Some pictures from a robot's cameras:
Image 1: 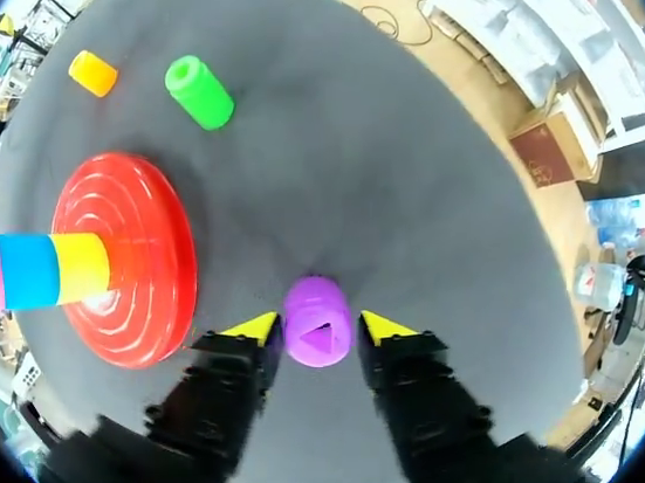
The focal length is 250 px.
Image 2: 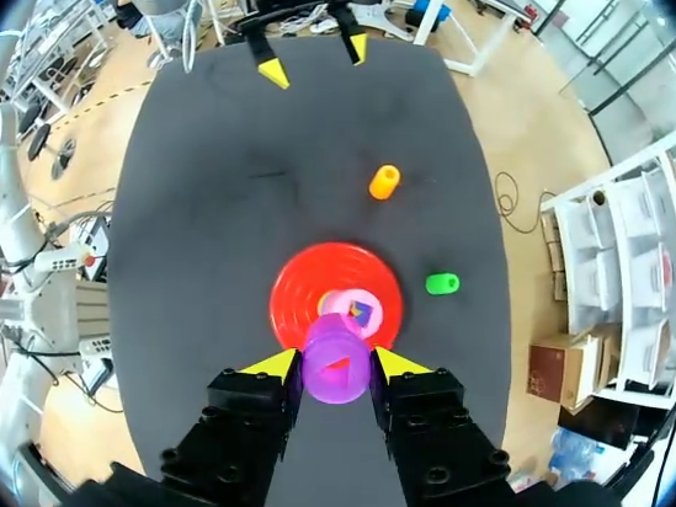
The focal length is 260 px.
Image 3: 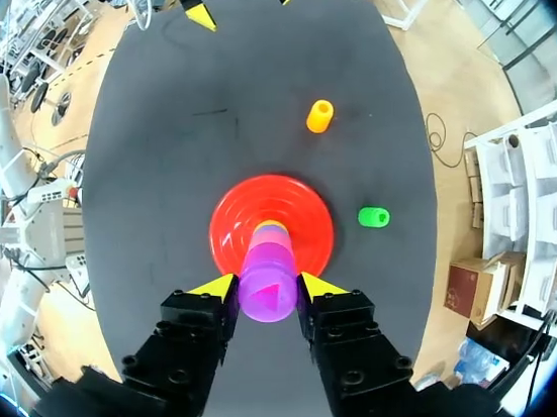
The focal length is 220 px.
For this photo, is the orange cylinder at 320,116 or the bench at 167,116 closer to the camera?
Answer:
orange cylinder
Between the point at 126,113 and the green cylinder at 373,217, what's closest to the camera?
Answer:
green cylinder at 373,217
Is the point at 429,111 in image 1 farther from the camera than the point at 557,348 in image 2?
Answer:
No
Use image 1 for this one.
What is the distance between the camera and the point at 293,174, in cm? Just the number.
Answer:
14.7
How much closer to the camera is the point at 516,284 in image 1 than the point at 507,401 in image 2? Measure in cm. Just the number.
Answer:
17.5
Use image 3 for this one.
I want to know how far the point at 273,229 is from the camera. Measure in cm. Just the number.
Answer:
20.3
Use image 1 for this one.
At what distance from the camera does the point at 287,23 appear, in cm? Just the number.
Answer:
13.8
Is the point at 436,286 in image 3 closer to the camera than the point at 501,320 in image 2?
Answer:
No
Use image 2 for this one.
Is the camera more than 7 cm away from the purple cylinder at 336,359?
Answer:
Yes
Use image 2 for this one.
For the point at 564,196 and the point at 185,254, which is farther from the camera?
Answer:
point at 564,196
